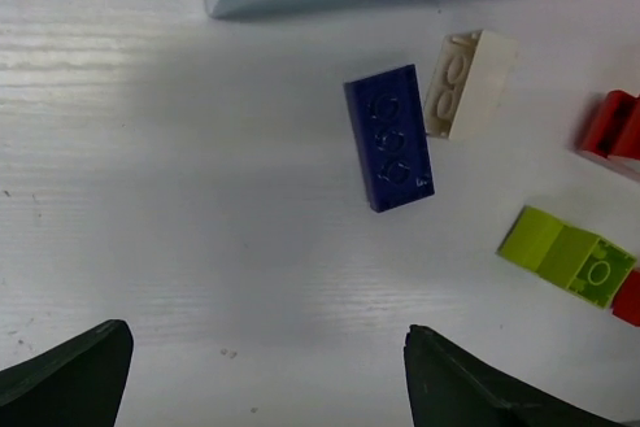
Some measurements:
- Nudging the lime green lego at pixel (569,256) so it sits further from the image's vertical centre line means moving it which way, left or right?
- right
- In a left-right mirrored copy of the photo, which side of the blue brick at pixel (383,100) is the lime green brick at pixel (536,230) on, left or right?
- left
- Scanning sideways across the image, starting from which edge, left or right, would the lime green brick at pixel (536,230) turn up later?
- left
